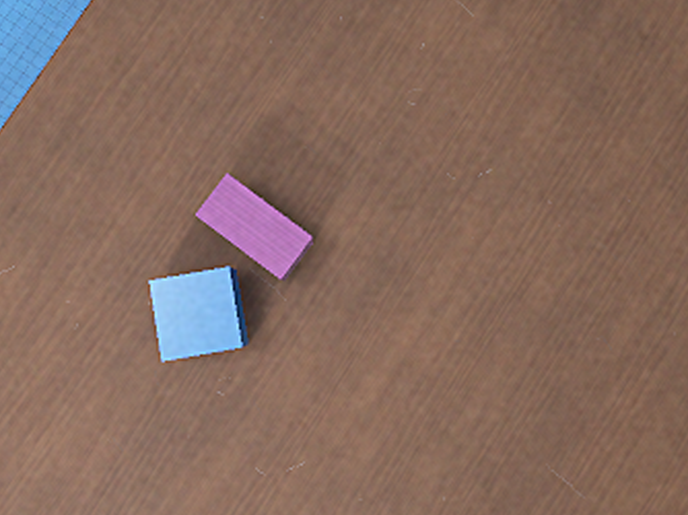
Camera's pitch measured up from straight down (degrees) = 3
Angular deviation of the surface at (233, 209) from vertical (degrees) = 90
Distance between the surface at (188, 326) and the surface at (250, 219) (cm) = 7.8
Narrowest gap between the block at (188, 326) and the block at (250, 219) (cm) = 1.3
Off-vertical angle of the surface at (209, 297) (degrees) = 90
